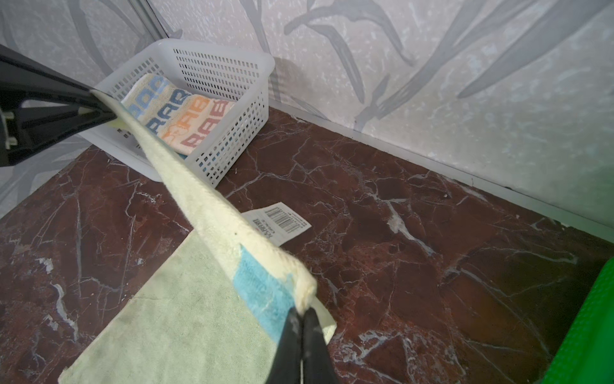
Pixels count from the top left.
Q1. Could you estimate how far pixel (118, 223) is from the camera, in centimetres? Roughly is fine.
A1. Approx. 39 centimetres

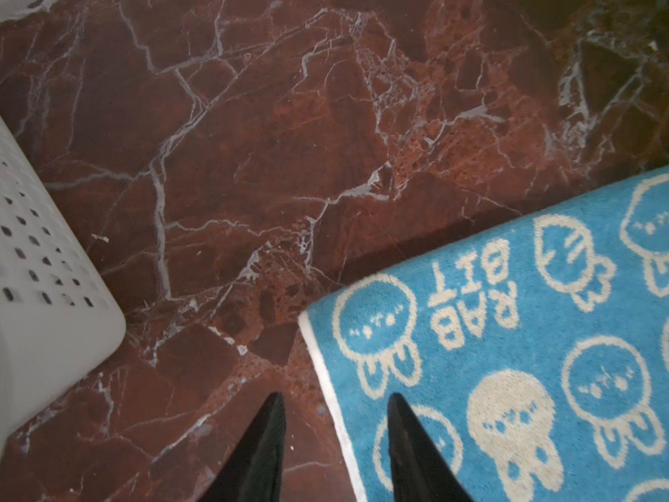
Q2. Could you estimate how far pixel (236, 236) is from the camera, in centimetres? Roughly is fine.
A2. Approx. 18 centimetres

